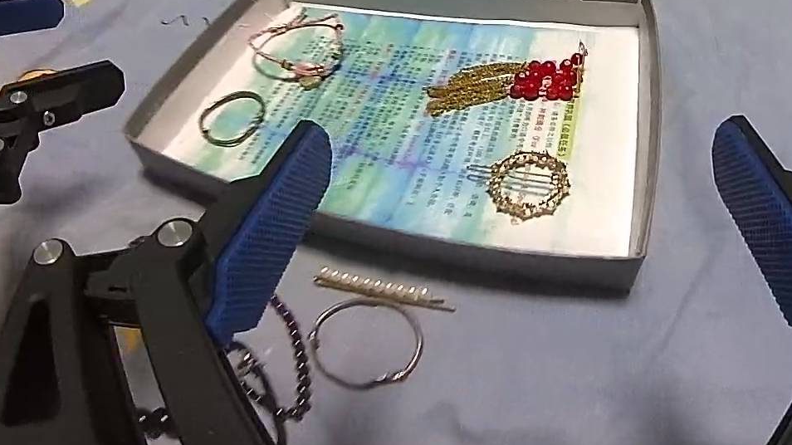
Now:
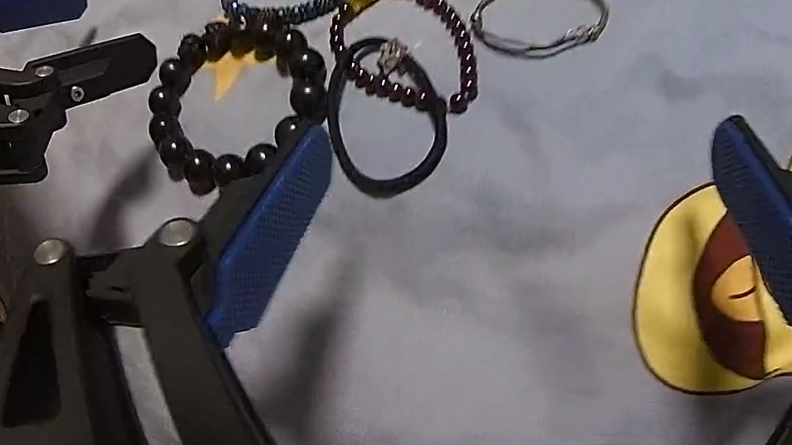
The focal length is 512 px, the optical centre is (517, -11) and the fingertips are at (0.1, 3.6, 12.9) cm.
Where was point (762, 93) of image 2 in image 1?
out of view
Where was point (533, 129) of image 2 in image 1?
out of view
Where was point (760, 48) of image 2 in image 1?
[557, 402]
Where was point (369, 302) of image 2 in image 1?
out of view
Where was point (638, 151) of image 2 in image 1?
out of view
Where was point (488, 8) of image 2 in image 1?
[325, 324]
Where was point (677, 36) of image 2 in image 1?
[478, 385]
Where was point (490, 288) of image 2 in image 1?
out of view
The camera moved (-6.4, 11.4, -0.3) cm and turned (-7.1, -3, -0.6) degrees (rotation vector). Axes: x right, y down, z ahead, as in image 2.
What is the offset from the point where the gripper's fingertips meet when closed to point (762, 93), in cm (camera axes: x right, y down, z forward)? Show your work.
In image 1: out of view, so can't triangulate
Depth ≈ 15.1 cm
Right of the camera ≈ 8.0 cm
Down from the camera ≈ 3.4 cm
Offset = (right, down, depth) − fingertips = (8.0, 3.4, 15.1) − (0.1, 3.6, 12.9) = (7.9, -0.2, 2.2) cm
Would closing now pinch that exact spot? no
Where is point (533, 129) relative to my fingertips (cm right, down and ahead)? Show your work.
In image 1: out of view, so can't triangulate
Depth ≈ 15.2 cm
Right of the camera = (x − centre x) × depth / focal length = (533 − 517) × 15.2 / 512 = 0.5 cm
Down from the camera = (y − centre y) × depth / focal length = (129 − (-11)) × 15.2 / 512 = 4.2 cm
Offset = (right, down, depth) − fingertips = (0.5, 4.2, 15.2) − (0.1, 3.6, 12.9) = (0.4, 0.6, 2.3) cm
Would closing now pinch that exact spot? no
